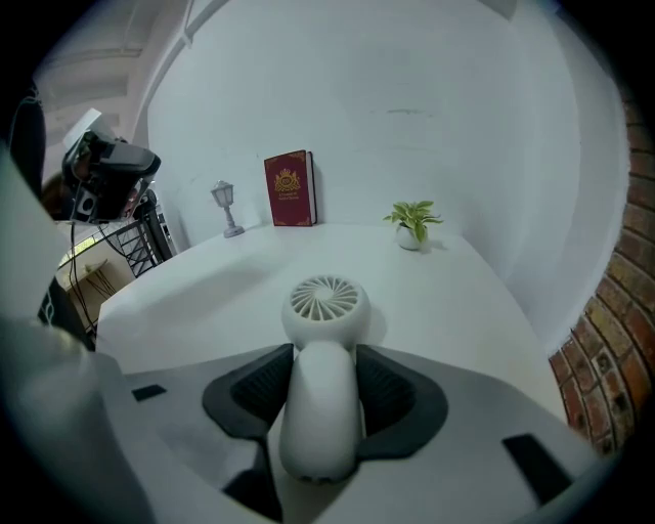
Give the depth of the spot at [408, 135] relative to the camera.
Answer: 11.1 in.
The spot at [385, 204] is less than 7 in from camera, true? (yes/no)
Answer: No.
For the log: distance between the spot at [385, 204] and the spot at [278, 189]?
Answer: 12.6 in.
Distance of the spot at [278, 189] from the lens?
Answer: 17.5 in.
